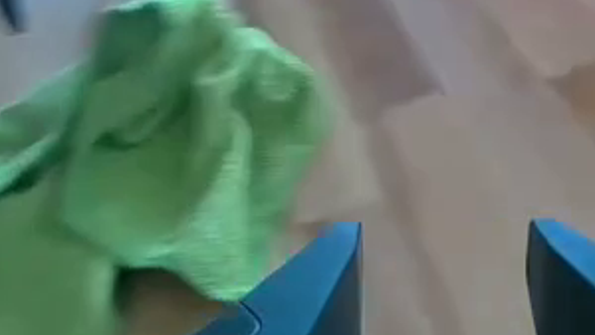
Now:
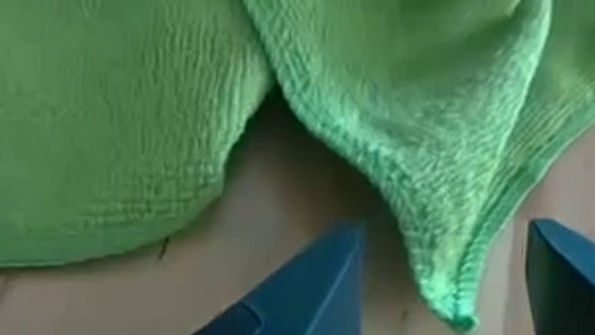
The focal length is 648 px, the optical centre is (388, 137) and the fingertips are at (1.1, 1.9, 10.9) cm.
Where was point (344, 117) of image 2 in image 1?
[151, 250]
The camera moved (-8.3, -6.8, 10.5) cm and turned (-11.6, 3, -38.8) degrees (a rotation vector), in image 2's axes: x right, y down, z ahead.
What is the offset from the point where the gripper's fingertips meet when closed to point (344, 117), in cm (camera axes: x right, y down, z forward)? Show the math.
Match in image 1: (151, 250)
Lens distortion: small
Corrected for the turn = (151, 250) rotated by (11.6, -3, 38.8) degrees = (136, -61)
Parallax in x = 136 − 344 = -208 px
Pixels from centre = 136 − 388 = -252 px
Depth = (focal length × move right − pixels from centre × move ahead) / parallax = (648 × (-8.3) − (-252) × 10.5) / (-208) = (-5378.4 − (-2646)) / (-208) = -2732.4 / (-208) = 13.1 cm
Right of the camera = (x − centre x) × depth / focal length = (344 − 388) × 13.1 / 648 = -0.9 cm
Down from the camera = (y − centre y) × depth / focal length = (117 − 137) × 13.1 / 648 = -0.4 cm
Offset = (right, down, depth) − fingertips = (-0.9, -0.4, 13.1) − (1.1, 1.9, 10.9) = (-2.0, -2.3, 2.2) cm
Between the fingers? no
